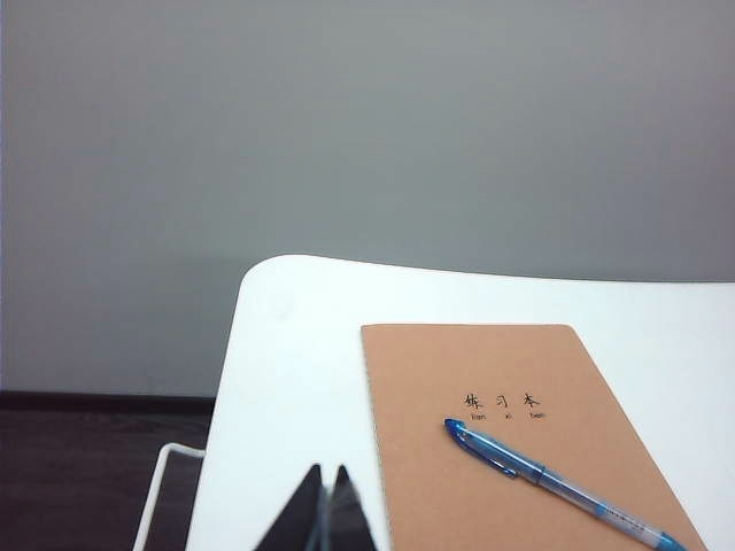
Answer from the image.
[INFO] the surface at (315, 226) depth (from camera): 87 cm
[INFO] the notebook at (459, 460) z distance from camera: 32 cm
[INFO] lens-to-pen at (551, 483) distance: 31 cm
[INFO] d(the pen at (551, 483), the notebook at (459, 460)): 6 cm
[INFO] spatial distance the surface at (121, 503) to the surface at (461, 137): 90 cm
